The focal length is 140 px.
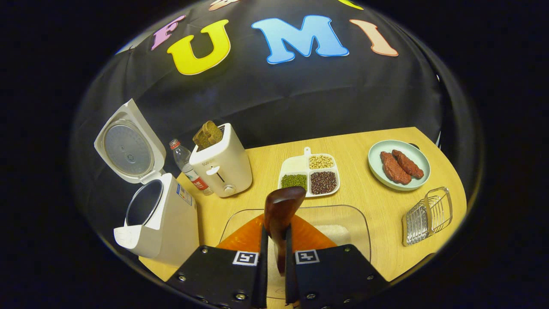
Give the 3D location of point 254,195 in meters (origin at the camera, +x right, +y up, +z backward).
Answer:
(-0.059, -0.118, -0.364)

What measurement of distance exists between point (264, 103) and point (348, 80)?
0.375m

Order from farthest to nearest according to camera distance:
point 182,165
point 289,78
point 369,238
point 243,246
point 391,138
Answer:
point 289,78 > point 391,138 > point 182,165 > point 369,238 > point 243,246

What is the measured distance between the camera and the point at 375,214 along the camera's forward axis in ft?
0.687

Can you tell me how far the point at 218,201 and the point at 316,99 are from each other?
0.549 meters

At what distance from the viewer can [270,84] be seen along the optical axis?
46.8cm

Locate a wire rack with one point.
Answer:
[426,214]

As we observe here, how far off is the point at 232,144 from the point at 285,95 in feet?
1.065

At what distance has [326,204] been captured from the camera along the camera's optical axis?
0.280 meters

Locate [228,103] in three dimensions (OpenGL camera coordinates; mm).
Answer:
(-197, 255, -513)

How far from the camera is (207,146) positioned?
33.0 cm

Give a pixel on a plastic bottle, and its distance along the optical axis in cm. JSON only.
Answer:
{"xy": [186, 165], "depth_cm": 32.4}

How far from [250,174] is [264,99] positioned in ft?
1.100

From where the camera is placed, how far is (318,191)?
30.5cm

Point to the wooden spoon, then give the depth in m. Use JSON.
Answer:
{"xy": [281, 210], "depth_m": 0.087}

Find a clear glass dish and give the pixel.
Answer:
(351, 223)

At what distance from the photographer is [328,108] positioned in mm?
511

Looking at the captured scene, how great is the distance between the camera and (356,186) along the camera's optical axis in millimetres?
288

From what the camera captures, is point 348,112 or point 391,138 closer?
point 391,138

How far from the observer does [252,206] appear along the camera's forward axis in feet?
1.094

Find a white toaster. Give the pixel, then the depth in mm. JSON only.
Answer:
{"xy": [223, 165], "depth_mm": 309}

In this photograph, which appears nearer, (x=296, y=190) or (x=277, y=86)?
(x=296, y=190)
